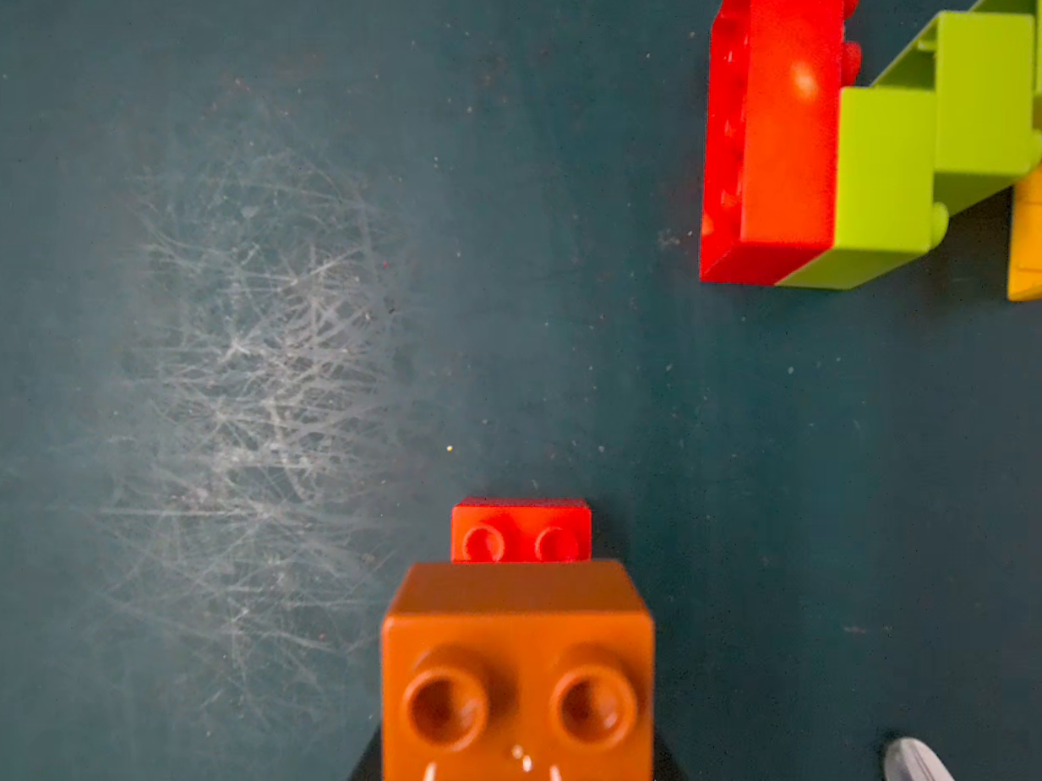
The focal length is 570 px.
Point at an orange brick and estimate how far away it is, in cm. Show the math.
Pixel: (518, 649)
Endpoints: (383, 733), (652, 731)
Size in the image = sqrt((652 - 383)^2 + (733 - 731)^2) = 269 px
Actual size ≈ 3.2 cm
Distance from the camera = focal length * actual size / size in the image = 570 * 3.2 / 269 = 6.8 cm
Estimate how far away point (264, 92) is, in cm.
15.5
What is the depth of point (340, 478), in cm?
15.0
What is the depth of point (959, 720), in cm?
14.4
